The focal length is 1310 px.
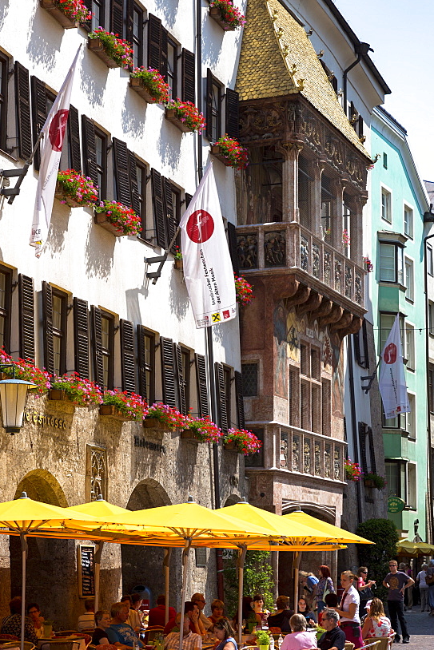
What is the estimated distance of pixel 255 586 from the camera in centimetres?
2710

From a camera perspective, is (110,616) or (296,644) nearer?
(296,644)

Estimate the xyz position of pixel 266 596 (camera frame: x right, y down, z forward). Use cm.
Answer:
(104, 570, 2728)

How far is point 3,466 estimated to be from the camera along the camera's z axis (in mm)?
18379

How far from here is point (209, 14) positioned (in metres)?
29.4

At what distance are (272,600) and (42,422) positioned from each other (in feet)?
32.2

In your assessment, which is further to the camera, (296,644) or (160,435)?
(160,435)

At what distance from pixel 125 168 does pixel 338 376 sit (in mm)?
12247

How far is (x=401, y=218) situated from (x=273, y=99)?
70.2 feet

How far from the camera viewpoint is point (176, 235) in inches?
1007

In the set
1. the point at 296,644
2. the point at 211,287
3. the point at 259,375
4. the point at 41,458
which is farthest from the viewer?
the point at 259,375

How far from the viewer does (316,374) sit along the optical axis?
108ft

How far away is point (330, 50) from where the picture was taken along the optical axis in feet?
127

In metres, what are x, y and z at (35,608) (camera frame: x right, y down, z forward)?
(-2.44, 3.81, 17.51)

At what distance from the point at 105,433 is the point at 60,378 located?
2.12 metres

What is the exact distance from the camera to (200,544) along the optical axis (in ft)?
61.7

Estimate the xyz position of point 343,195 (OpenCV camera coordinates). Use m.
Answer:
(3.35, -3.44, 34.60)

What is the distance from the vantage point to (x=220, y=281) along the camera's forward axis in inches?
934

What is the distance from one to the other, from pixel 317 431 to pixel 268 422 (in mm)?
3448

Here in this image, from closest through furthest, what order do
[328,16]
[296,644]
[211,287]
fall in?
[296,644] → [211,287] → [328,16]

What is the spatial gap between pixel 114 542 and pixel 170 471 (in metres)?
3.79

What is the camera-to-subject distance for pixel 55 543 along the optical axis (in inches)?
831

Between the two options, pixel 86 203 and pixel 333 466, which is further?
pixel 333 466
